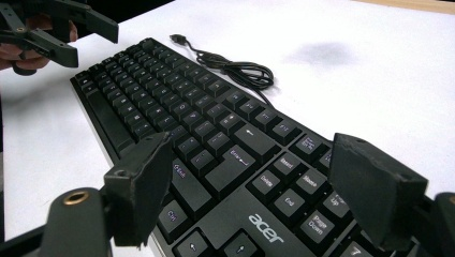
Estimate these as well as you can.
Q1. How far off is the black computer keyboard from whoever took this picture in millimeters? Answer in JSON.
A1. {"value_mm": 155}

